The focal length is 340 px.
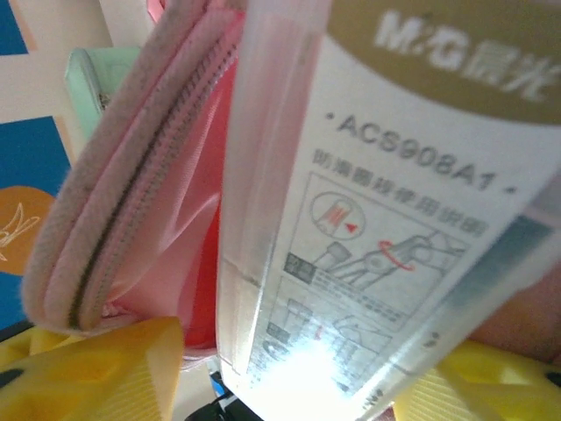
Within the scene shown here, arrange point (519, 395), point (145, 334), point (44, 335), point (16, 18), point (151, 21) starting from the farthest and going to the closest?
point (16, 18) → point (151, 21) → point (44, 335) → point (145, 334) → point (519, 395)

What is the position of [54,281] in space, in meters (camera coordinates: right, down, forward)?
(-0.045, 0.014, 0.068)

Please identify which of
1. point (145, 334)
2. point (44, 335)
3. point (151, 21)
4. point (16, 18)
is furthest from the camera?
point (16, 18)

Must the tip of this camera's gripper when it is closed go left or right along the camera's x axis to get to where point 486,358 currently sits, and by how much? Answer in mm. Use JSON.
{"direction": "right", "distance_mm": 41}

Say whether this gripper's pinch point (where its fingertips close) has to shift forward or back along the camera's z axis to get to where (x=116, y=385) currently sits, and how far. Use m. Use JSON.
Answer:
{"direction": "back", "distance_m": 0.034}

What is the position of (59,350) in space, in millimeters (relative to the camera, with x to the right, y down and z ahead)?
(-46, 30, 71)

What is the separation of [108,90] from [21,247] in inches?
14.19

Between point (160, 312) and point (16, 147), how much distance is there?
0.676 m

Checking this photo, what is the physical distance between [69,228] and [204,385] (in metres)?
0.923

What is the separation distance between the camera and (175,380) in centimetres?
8.9

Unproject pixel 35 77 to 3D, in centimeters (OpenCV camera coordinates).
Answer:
(-43.8, -23.8, 61.5)

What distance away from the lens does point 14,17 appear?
592 mm

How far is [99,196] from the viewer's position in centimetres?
6.4

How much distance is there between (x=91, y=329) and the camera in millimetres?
84

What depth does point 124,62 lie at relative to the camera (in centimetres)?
49.3

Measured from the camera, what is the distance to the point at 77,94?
1.791 feet

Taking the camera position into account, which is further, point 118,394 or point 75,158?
point 75,158

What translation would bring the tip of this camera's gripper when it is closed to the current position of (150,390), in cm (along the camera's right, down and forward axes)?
(-2.9, 0.5, -2.1)

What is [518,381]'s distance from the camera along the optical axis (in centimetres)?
6.2

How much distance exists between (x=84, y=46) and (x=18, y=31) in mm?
100

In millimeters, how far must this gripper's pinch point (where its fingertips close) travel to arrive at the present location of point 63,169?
699

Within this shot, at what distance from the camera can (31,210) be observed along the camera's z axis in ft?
2.050

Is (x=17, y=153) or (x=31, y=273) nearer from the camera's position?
(x=31, y=273)

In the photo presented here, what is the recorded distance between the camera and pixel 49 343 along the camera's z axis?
111 mm

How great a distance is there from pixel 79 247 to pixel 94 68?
19.65 inches

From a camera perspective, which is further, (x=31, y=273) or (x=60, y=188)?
(x=60, y=188)
